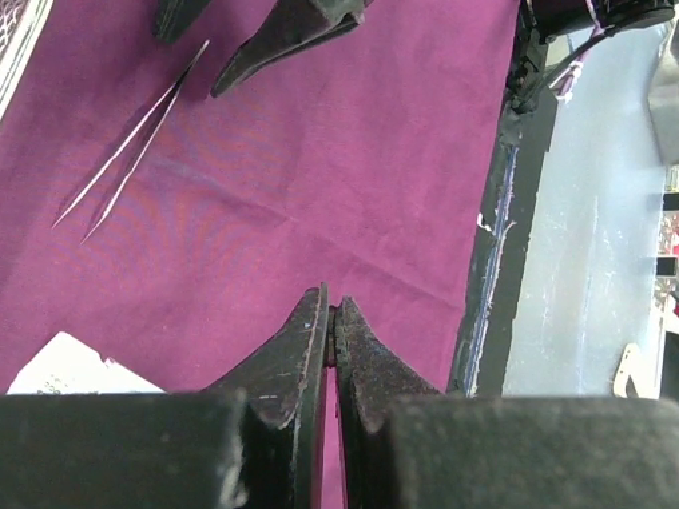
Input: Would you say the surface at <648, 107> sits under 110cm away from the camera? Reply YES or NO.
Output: YES.
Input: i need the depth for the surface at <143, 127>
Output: ~24.2cm.
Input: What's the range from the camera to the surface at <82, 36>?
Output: ~22.2cm.
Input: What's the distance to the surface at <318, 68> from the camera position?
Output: ~31.6cm.
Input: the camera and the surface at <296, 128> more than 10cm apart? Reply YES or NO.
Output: YES.
